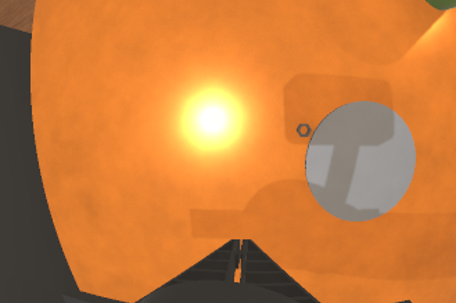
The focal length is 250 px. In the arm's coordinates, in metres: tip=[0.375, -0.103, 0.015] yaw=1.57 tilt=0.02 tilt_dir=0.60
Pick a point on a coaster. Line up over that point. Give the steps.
Coaster: pixel (361, 161)
Spot straight below the gripper: (246, 208)
Error right in the image ≈ 0.091 m
Error up in the image ≈ 0.040 m
Image right, in the arm's axes = (cos(yaw), sin(yaw)) = (cos(1.57), sin(1.57)) = (0.001, 1.000)
Image up, in the arm's axes = (-sin(yaw), cos(yaw)) = (-1.000, 0.001)
Move = error right · image right + error up · image up = 0.091 · (0.001, 1.000) + 0.040 · (-1.000, 0.001) = (-0.040, 0.091) m
Target = tip + move = (0.375, -0.103) + (-0.040, 0.091) = (0.335, -0.012) m
Distance to move = √((-0.040)² + 0.091²) = 0.099 m
Lined up before the move (within 0.02 m)? 0.099 ≥ 0.02, so no
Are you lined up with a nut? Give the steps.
Nut: pixel (307, 133)
Spot straight below the gripper: (246, 208)
Error right in the image ≈ 0.046 m
Error up in the image ≈ 0.061 m
Image right, in the arm's axes = (cos(yaw), sin(yaw)) = (cos(1.57), sin(1.57)) = (0.001, 1.000)
Image up, in the arm's axes = (-sin(yaw), cos(yaw)) = (-1.000, 0.001)
Move = error right · image right + error up · image up = 0.046 · (0.001, 1.000) + 0.061 · (-1.000, 0.001) = (-0.061, 0.046) m
Target = tip + move = (0.375, -0.103) + (-0.061, 0.046) = (0.314, -0.057) m
Distance to move = √((-0.061)² + 0.046²) = 0.076 m
Lined up (within 0.02 m)? 0.076 ≥ 0.02, so no
